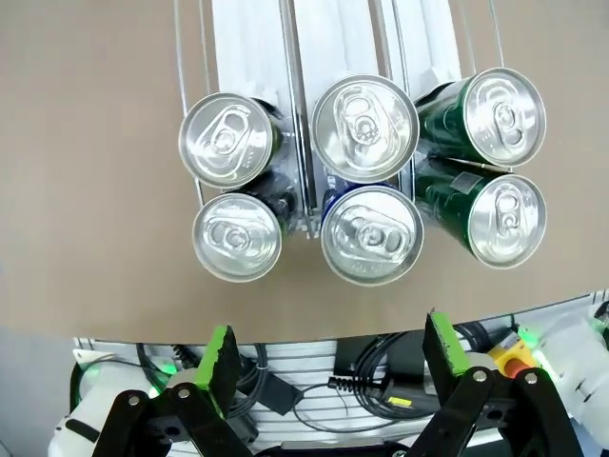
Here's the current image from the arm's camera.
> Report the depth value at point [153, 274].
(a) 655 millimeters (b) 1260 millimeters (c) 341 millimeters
c
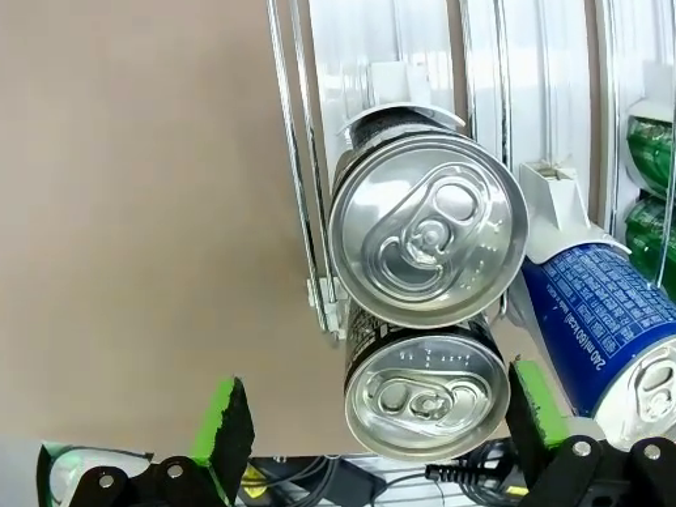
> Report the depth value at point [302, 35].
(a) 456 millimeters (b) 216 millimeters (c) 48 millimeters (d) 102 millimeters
b
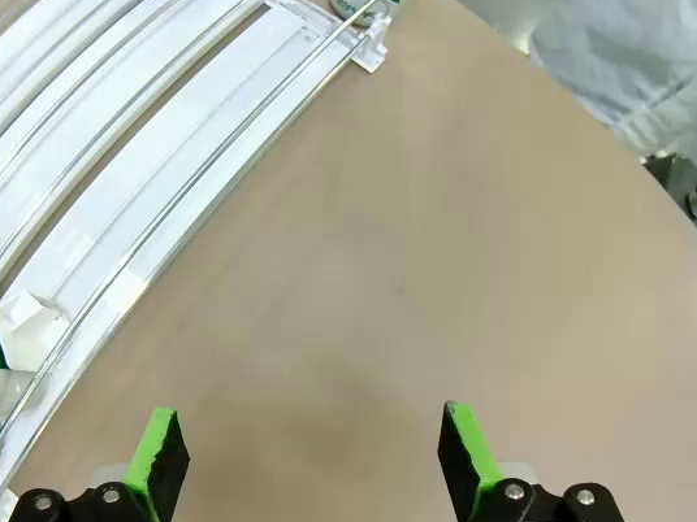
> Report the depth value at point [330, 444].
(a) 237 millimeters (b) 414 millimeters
a
